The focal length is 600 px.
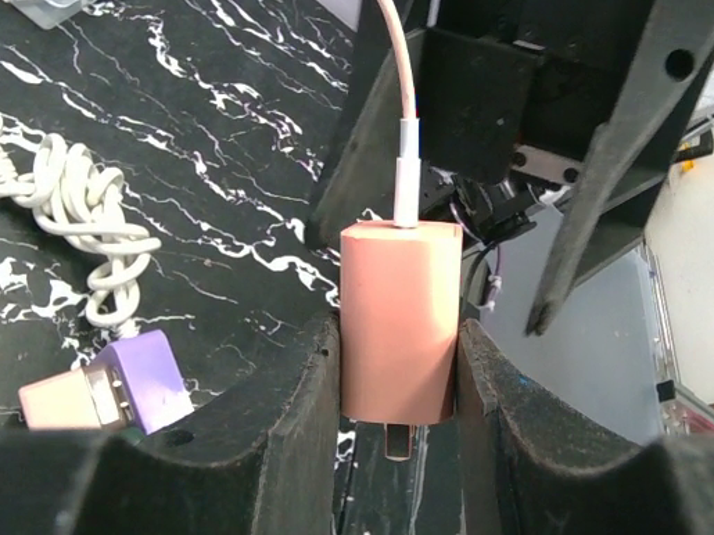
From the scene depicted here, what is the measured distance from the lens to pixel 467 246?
62.9cm

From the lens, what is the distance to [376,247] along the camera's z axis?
12.6 centimetres

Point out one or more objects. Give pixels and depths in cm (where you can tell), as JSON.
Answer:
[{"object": "matching pink cable", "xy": [395, 31]}, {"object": "salmon-pink plug", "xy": [398, 320], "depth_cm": 12.8}]

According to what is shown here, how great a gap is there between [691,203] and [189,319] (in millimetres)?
3030

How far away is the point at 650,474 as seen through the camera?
3.5cm

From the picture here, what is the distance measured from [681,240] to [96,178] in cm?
296.6

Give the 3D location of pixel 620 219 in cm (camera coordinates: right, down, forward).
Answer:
(8.9, -1.6, 19.5)

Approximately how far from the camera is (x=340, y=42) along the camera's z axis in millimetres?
722

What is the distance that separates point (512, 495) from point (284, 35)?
66.8 cm

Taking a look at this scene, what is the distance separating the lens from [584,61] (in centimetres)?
17.3

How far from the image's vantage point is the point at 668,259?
110.35 inches

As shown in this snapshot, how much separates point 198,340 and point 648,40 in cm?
36.9

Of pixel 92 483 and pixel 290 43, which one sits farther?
pixel 290 43

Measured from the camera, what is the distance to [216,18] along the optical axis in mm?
605

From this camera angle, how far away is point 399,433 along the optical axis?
138 mm

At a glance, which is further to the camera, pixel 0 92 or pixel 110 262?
pixel 0 92

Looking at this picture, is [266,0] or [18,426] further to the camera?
[266,0]

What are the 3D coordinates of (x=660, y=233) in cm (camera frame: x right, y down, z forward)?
(154.9, -17.3, 292.3)
